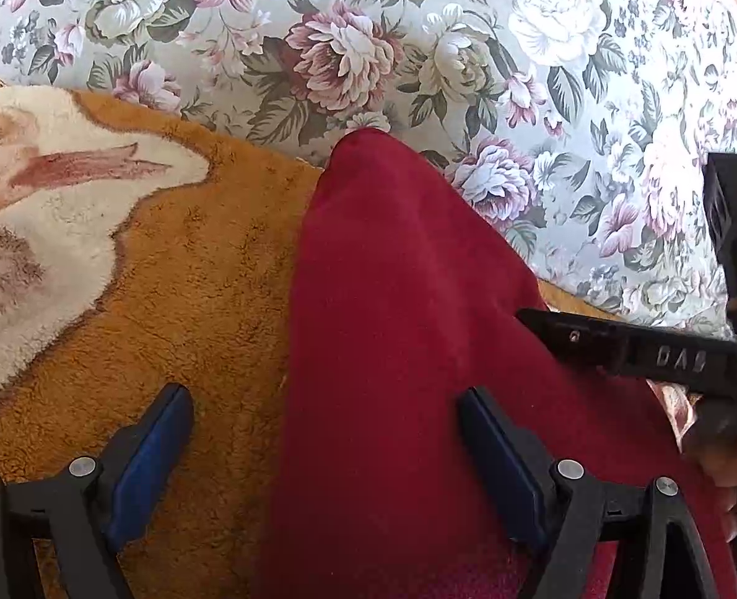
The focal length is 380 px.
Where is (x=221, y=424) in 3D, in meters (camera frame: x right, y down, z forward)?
(-0.045, 0.040, 0.109)

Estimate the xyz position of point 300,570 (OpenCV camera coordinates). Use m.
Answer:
(-0.015, 0.066, 0.075)

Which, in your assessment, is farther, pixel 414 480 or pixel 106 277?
pixel 106 277

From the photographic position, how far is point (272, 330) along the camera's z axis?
0.145 meters

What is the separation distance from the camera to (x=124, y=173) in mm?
168

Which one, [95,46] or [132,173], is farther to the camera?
[95,46]

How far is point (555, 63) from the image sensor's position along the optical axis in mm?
263

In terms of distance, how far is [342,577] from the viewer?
2.86 inches

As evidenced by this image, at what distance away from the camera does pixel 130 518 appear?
5.8 cm

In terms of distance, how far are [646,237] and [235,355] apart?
423 millimetres

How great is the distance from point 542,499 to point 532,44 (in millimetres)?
337

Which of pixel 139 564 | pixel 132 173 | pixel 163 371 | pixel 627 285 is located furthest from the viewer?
pixel 627 285

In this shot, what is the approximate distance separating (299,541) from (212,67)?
11.23 inches

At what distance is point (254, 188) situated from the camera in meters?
0.214

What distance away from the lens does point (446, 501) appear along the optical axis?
0.291 feet

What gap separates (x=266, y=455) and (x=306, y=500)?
2.8cm

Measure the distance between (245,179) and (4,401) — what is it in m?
0.183

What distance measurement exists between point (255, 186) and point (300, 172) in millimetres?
46

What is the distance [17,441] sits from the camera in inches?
2.64

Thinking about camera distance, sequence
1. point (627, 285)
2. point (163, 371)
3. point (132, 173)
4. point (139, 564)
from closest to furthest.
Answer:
point (139, 564)
point (163, 371)
point (132, 173)
point (627, 285)

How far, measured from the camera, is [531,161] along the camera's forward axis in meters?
0.289

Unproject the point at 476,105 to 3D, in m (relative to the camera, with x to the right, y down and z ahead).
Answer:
(0.088, -0.150, 0.263)

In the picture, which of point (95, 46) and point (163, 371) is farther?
point (95, 46)
